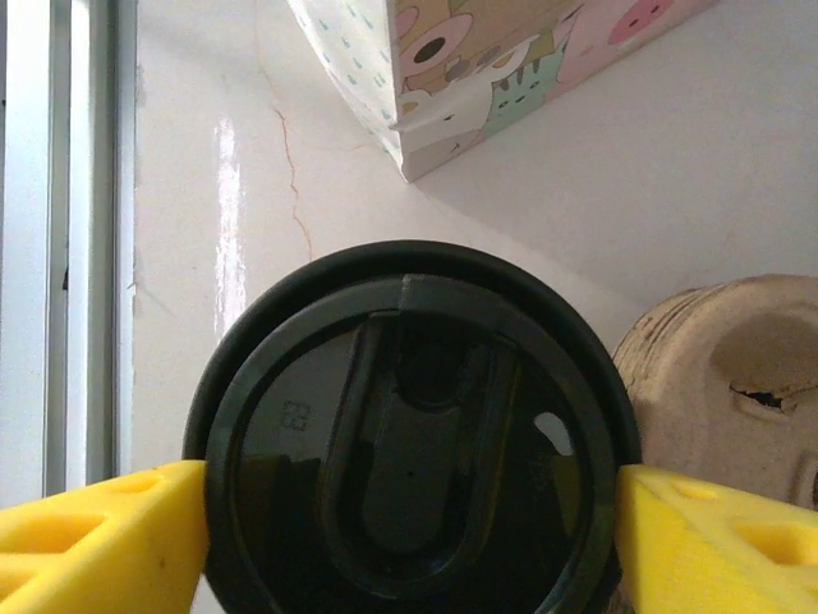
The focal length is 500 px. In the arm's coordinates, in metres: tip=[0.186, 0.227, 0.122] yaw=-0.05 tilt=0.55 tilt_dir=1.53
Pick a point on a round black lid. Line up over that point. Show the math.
Round black lid: at (413, 427)
Spot straight below the gripper: (413, 486)
Gap right in the picture ~ -0.001 m
Gap up in the picture ~ 0.012 m
Picture right, in the arm's axes = (cos(yaw), sin(yaw)) = (cos(-0.05), sin(-0.05)) = (0.999, -0.050)
Picture up, in the arm's axes = (-sin(yaw), cos(yaw)) = (0.050, 0.999)
Move = gap right * picture right + gap up * picture up = -0.001 * (0.999, -0.050) + 0.012 * (0.050, 0.999) = (0.000, 0.012) m
Goal = tip + move = (0.186, 0.227) + (0.000, 0.012) = (0.186, 0.239) m
Length of the move = sqrt(0.000**2 + 0.012**2) = 0.012 m
Lined up before moving (within 0.02 m)? 0.012 < 0.02, so yes
